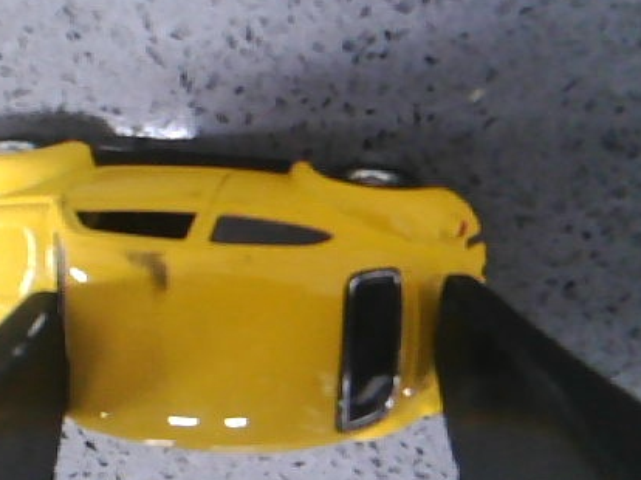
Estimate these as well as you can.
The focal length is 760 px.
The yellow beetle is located 0.011 metres from the end effector's fingertips.
